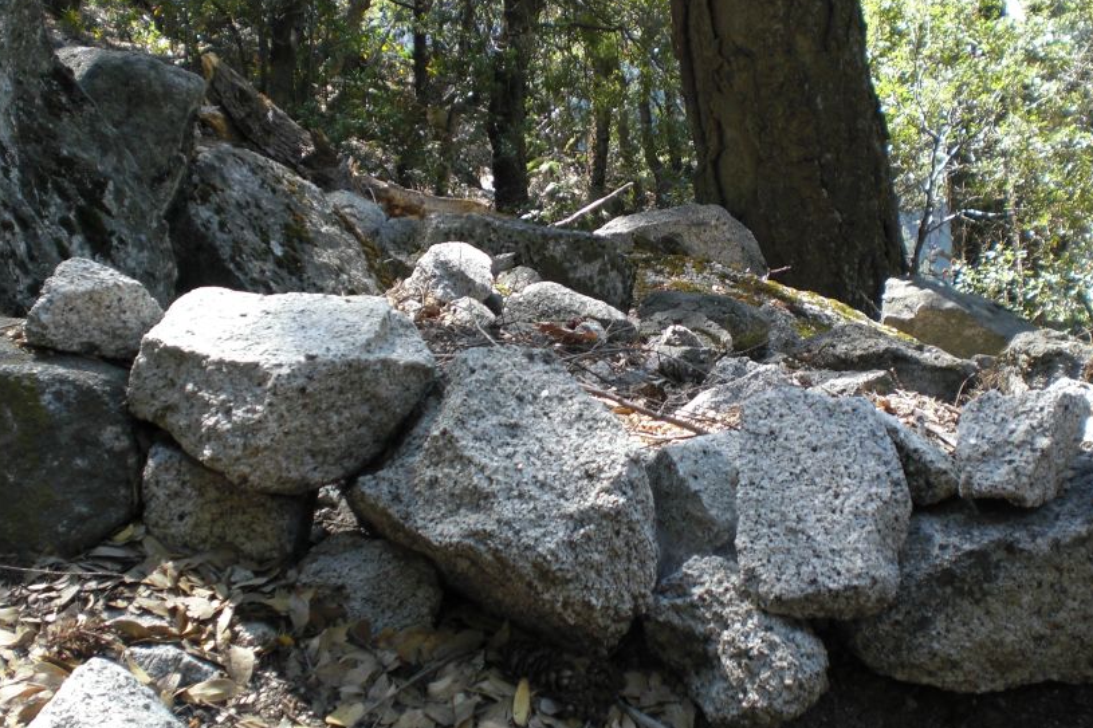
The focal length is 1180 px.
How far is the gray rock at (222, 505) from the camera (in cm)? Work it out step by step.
Edges: (141, 485), (305, 543)
Real span ~ 30.5 cm
Span in the image = sqrt((305 - 141)**2 + (543 - 485)**2) = 174 px
Distance from the camera = focal length * real span / span in the image = 1180 * 30.5 / 174 = 206.8 cm
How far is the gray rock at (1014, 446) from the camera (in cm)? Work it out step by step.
Edges: (955, 442), (1082, 442)
Real span ~ 22.1 cm
Span in the image = 1082 - 955 = 127 px
Distance from the camera = focal length * real span / span in the image = 1180 * 22.1 / 127 = 205.3 cm
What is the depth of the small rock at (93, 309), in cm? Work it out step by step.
Edges: (40, 291), (141, 342)
Real span ~ 20.6 cm
Span in the image = sqrt((141 - 40)**2 + (342 - 291)**2) = 113 px
Distance from the camera = focal length * real span / span in the image = 1180 * 20.6 / 113 = 215.1 cm
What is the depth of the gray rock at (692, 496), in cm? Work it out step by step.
Edges: (669, 443), (669, 575)
Real span ~ 23.5 cm
Span in the image = 575 - 443 = 132 px
Distance from the camera = focal length * real span / span in the image = 1180 * 23.5 / 132 = 210.1 cm
